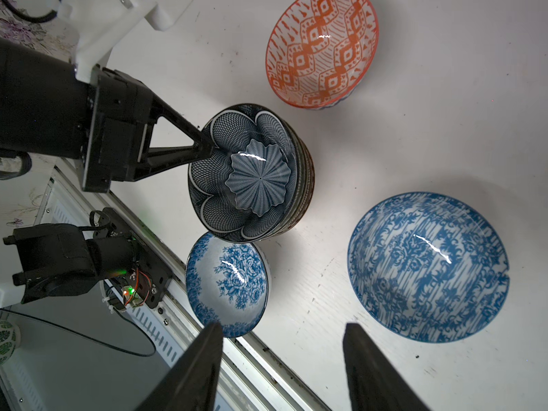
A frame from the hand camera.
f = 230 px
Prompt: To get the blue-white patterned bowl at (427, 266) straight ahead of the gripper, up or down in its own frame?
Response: down

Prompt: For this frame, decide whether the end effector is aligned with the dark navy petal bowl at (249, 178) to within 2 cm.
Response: No.

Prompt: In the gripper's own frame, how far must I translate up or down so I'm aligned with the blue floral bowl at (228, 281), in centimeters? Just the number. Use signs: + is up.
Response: -14.3

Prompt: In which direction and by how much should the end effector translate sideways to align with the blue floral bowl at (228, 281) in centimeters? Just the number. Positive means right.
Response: -6.9

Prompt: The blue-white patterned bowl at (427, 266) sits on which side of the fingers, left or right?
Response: right

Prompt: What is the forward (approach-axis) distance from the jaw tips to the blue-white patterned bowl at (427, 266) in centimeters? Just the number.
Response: 12.0

